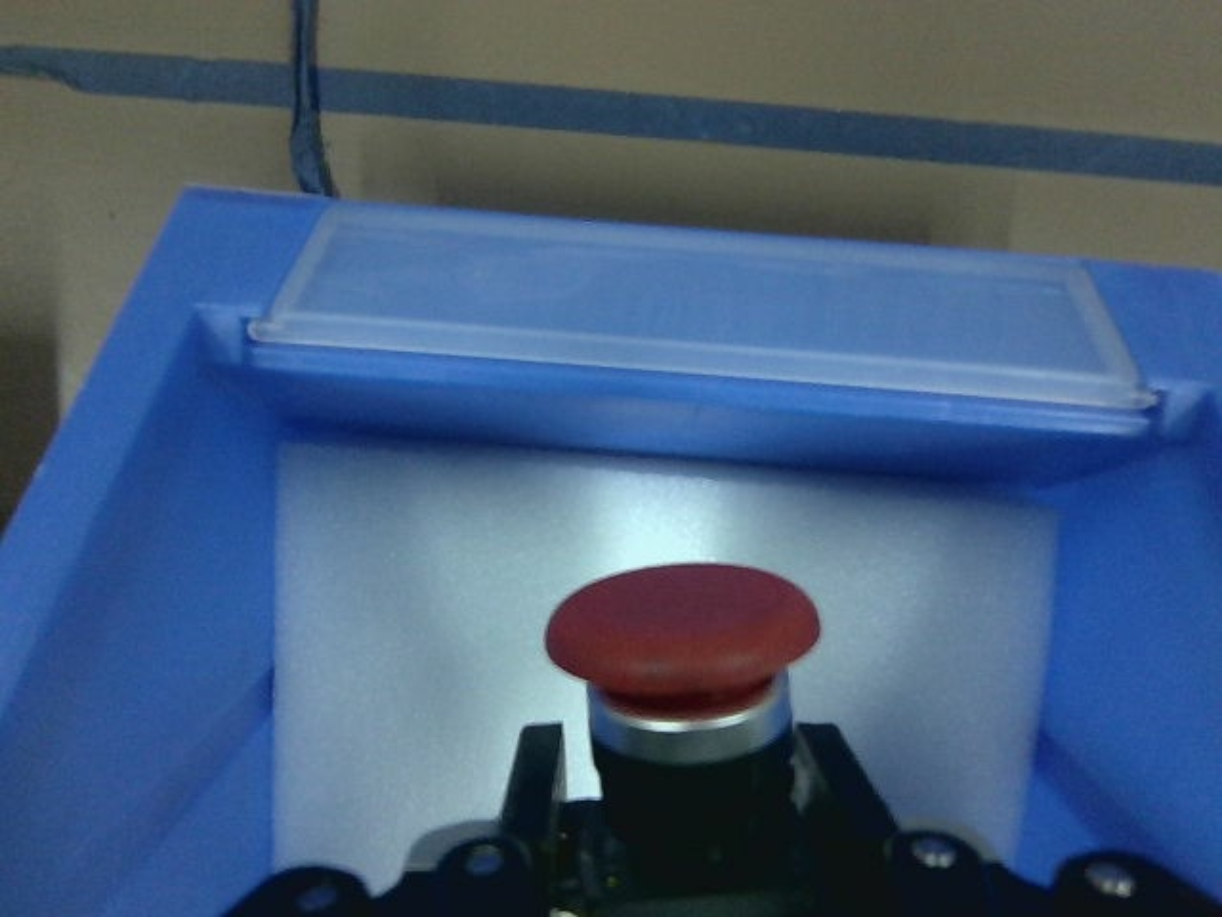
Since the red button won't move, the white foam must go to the right in the image to meet it.
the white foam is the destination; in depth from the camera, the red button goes farther
